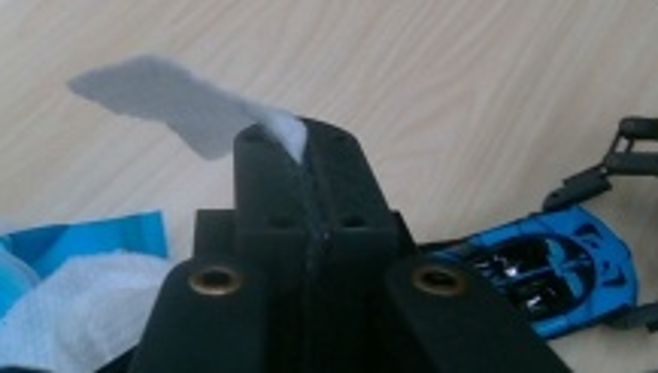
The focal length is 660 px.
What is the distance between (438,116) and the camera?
443mm

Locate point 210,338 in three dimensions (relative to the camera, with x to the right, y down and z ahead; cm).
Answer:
(-1.1, 1.4, 6.3)

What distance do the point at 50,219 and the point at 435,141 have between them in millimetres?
241

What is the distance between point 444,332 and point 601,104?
0.451 meters

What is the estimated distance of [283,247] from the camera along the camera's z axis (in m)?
0.083

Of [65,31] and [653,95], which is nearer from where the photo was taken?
[65,31]

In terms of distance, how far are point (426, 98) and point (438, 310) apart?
15.22 inches

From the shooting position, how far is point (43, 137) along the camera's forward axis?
0.372 meters

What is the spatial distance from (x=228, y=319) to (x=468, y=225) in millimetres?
360

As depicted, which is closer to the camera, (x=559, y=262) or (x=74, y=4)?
(x=559, y=262)

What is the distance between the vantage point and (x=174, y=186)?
379mm

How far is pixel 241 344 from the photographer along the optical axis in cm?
6.2

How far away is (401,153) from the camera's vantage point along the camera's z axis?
0.425 m

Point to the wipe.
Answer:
(180, 101)

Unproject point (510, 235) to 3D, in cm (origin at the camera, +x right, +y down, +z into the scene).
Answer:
(9.9, 2.6, 38.8)

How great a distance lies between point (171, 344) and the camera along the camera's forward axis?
0.062 m

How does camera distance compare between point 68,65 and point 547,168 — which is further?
point 547,168

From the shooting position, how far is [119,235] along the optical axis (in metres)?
0.313
